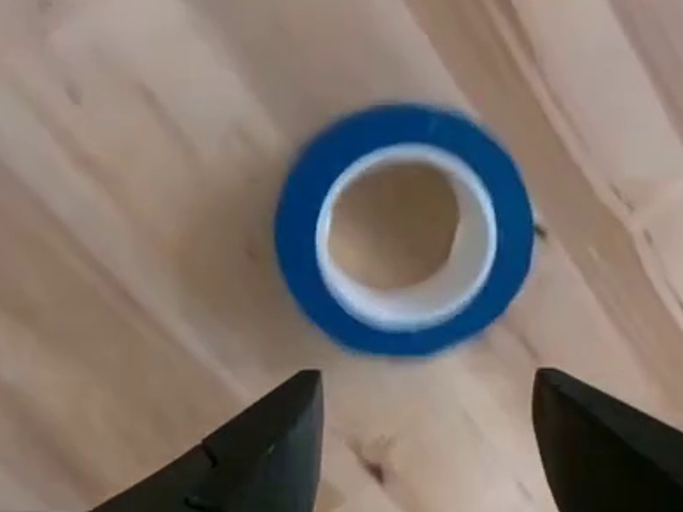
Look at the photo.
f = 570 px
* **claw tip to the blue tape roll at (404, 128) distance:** 2.2 inches
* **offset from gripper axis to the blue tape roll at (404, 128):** left by 0.2 inches / up by 1.8 inches
